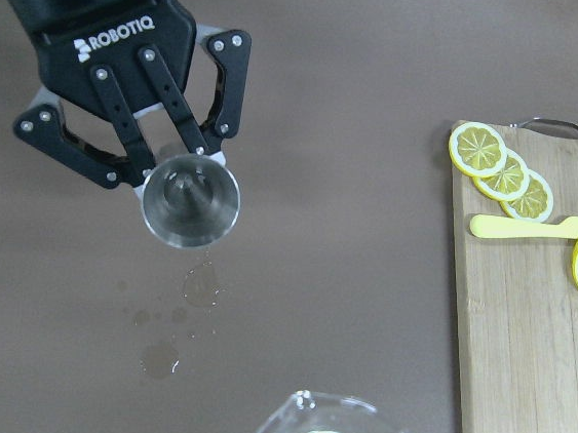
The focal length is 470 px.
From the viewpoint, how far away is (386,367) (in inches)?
16.52

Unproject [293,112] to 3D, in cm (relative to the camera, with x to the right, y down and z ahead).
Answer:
(0.4, -10.1, 46.2)

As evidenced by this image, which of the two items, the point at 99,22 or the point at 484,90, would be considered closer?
the point at 99,22

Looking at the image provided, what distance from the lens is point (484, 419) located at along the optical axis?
40.8 cm

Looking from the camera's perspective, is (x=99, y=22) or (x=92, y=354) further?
(x=92, y=354)

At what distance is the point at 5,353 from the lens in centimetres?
36.3

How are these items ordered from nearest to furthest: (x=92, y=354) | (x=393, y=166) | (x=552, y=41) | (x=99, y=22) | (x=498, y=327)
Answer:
1. (x=99, y=22)
2. (x=92, y=354)
3. (x=498, y=327)
4. (x=393, y=166)
5. (x=552, y=41)

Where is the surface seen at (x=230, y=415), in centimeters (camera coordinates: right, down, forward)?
(-4.8, 16.2, 38.5)

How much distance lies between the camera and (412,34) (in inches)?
20.18

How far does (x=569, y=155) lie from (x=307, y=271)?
0.303m

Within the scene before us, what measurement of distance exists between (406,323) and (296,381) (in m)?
0.114

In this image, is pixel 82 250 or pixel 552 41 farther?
pixel 552 41

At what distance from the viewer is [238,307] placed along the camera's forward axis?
0.407m

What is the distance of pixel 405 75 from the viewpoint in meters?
0.498

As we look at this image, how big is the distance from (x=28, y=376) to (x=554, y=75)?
600 mm

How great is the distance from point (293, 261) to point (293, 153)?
4.07 inches

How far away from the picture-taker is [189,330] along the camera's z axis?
394 millimetres

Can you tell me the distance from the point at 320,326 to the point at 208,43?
261 mm

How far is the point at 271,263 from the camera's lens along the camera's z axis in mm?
422

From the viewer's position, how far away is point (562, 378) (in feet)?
1.416

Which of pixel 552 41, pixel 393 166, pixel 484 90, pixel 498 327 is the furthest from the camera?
pixel 552 41

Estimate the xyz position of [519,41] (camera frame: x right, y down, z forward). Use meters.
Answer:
(0.261, -0.198, 0.540)

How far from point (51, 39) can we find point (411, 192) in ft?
1.129
